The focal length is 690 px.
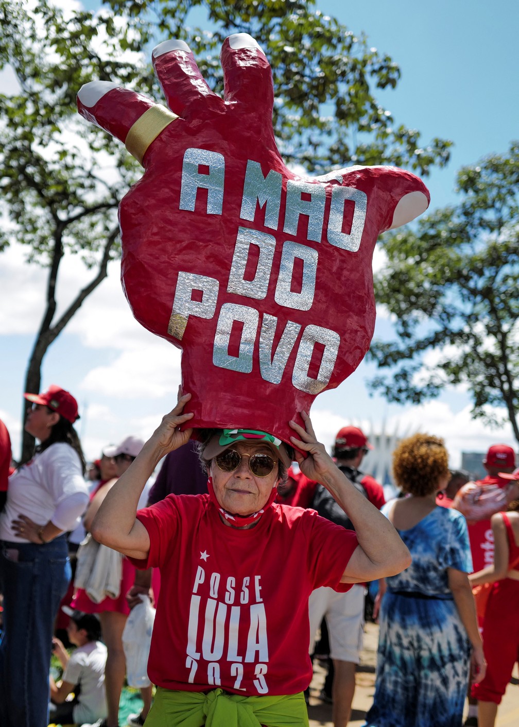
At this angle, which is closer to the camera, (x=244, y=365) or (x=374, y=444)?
(x=244, y=365)

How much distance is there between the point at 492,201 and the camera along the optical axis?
11.6m

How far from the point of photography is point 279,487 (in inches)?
89.7

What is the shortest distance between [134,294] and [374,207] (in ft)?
2.97

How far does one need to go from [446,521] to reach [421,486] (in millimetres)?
220

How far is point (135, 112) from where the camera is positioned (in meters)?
2.19

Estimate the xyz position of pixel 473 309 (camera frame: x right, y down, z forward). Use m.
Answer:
(3.73, -0.93, 11.98)

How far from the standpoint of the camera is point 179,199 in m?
2.14

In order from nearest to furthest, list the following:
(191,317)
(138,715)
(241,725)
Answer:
(241,725) → (191,317) → (138,715)

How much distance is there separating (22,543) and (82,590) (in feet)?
3.83

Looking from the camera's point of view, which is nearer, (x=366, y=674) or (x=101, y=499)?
(x=101, y=499)

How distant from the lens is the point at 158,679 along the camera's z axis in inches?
75.4

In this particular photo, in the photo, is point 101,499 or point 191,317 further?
point 101,499

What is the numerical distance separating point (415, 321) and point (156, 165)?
35.0ft

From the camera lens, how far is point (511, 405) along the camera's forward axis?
11.5 metres

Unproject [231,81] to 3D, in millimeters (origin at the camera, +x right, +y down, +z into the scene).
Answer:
(-96, -984, 2404)

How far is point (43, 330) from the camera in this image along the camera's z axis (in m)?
7.89

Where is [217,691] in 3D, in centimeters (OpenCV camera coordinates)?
(-11, 87, 183)

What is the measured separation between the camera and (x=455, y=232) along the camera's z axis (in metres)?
12.1

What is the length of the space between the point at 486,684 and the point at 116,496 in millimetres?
3120

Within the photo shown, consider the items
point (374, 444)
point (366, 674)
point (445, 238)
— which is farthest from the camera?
point (374, 444)

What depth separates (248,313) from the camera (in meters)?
2.15

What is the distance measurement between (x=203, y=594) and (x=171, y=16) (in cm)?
561
